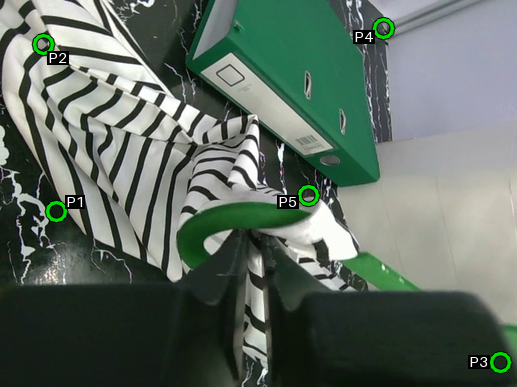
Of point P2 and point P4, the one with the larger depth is point P4.
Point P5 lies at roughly 469 millimetres from the camera.
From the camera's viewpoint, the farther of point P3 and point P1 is point P1.
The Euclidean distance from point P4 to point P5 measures 501 millimetres.
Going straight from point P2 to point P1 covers 120 millimetres.
